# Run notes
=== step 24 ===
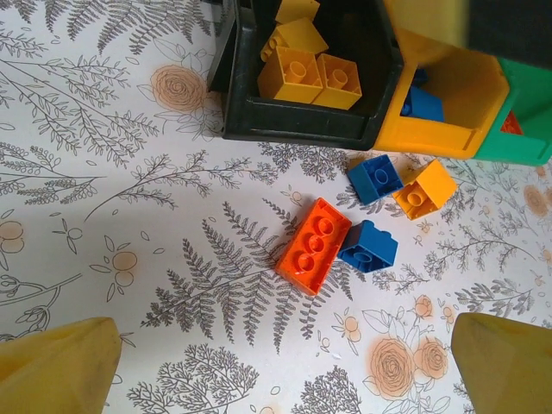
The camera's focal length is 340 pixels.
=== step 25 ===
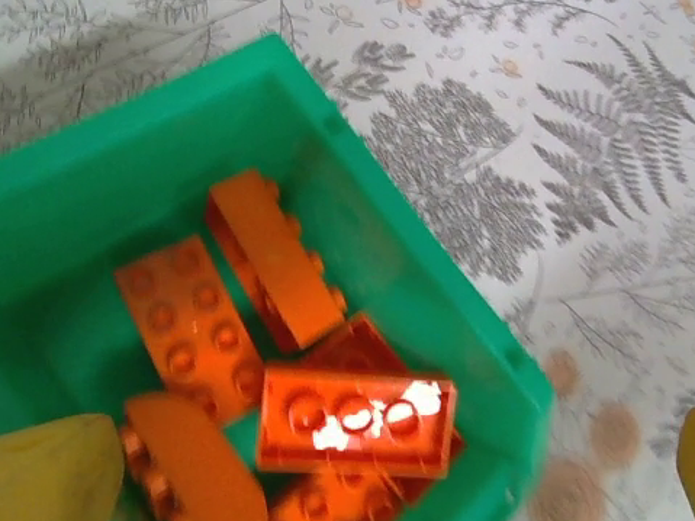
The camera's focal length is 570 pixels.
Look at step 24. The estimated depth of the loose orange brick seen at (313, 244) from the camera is 0.237 m.
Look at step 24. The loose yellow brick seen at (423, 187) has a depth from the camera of 0.269 m.
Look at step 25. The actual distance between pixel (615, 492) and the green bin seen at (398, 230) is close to 0.178 m.
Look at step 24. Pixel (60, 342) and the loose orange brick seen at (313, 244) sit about 0.178 m from each other.
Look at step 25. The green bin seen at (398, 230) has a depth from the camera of 0.169 m.
